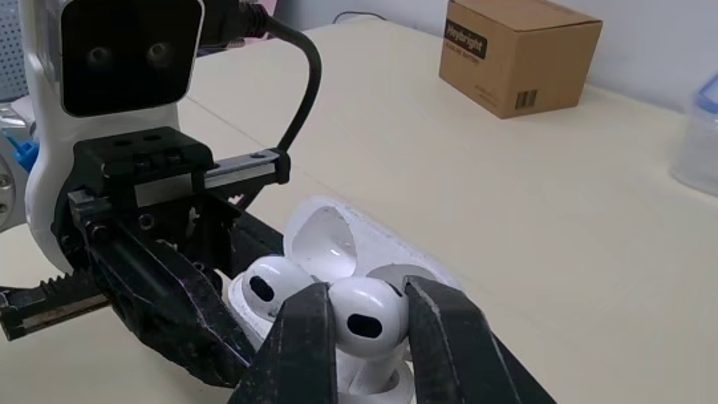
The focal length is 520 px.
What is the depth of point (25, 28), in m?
0.149
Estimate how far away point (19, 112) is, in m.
0.218
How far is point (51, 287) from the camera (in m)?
0.186
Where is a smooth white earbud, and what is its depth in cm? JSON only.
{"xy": [275, 277], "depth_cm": 11.9}
